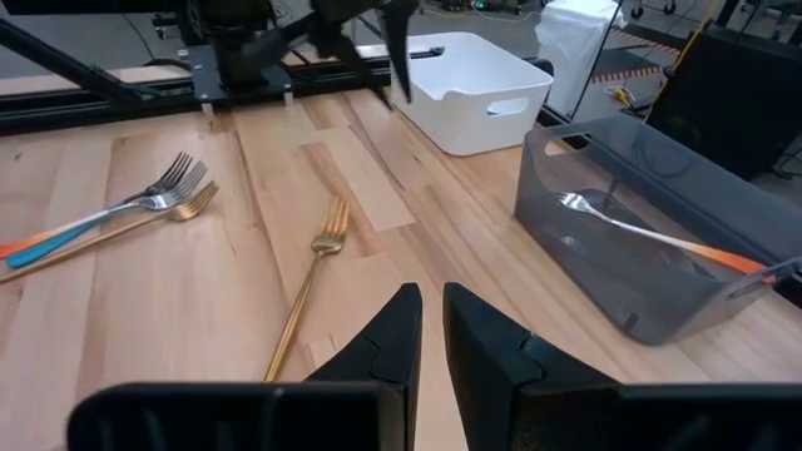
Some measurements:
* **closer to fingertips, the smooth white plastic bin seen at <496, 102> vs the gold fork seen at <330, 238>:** the gold fork
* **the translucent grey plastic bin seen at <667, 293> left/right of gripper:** right
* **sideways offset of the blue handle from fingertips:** left: 12.5 inches
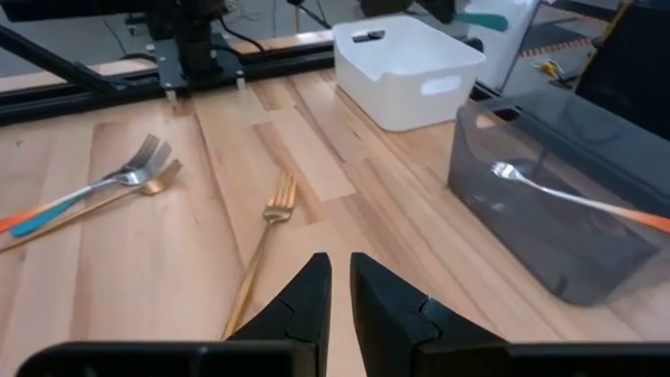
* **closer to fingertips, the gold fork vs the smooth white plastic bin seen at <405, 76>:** the gold fork
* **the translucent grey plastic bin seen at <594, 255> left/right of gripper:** right
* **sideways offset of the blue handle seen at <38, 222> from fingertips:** left: 11.0 inches
